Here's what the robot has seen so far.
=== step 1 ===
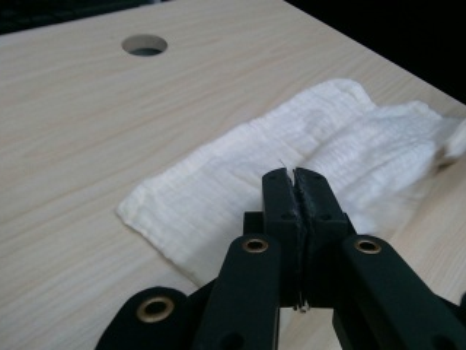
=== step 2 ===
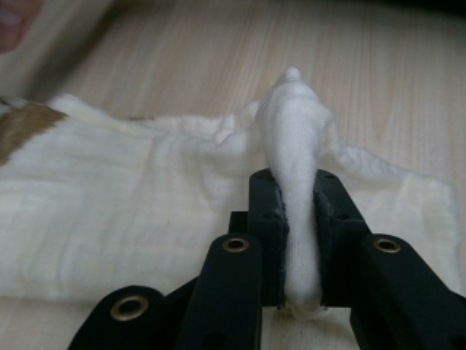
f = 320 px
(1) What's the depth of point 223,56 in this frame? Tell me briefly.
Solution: Depth: 180 mm.
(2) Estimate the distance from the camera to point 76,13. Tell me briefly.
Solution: About 196 mm.
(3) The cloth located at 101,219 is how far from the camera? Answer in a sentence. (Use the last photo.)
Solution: I'd estimate 113 mm.
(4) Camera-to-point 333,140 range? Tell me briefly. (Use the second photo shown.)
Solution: Close to 131 mm.
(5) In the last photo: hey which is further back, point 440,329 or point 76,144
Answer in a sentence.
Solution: That would be point 76,144.
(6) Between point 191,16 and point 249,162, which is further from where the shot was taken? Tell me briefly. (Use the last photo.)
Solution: Point 191,16, I'd say.
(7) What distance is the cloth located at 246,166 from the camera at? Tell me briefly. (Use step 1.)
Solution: Roughly 267 mm.
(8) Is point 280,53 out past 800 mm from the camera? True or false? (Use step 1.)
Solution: False.
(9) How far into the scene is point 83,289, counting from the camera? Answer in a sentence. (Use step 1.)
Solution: It's 197 mm away.
